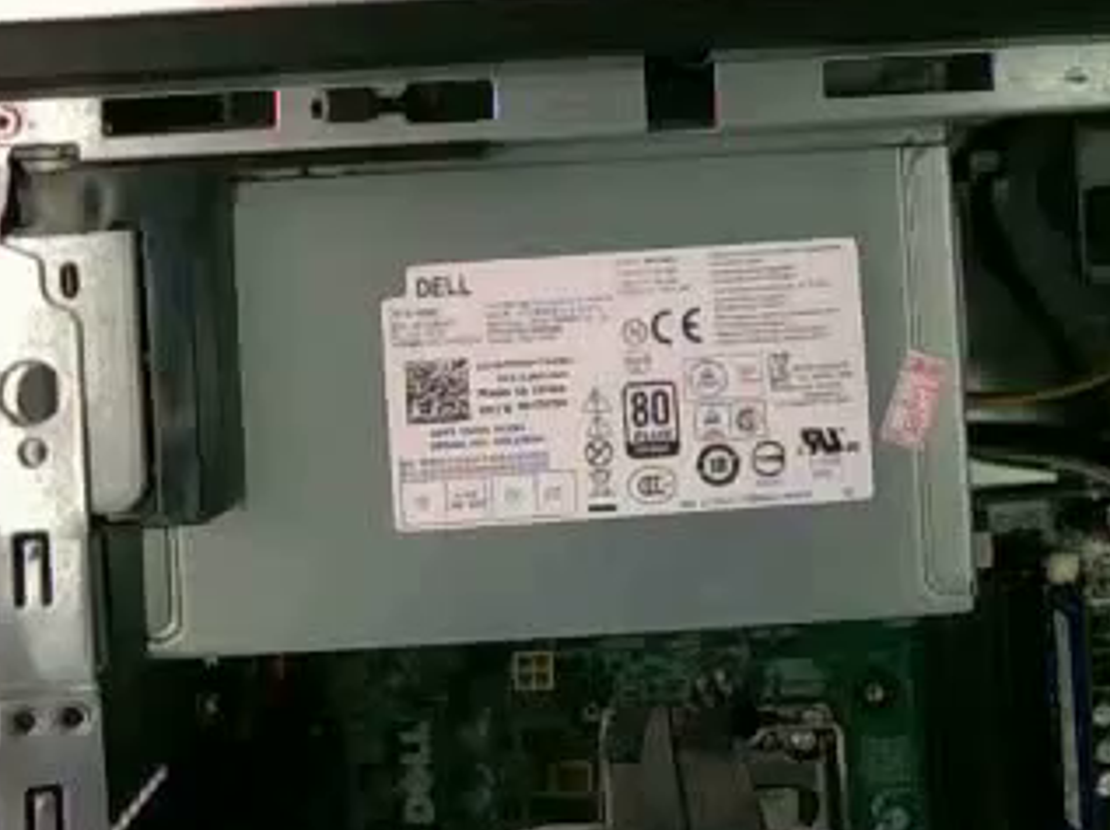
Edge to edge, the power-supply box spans 7.7 cm.
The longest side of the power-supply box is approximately 11.5 cm.
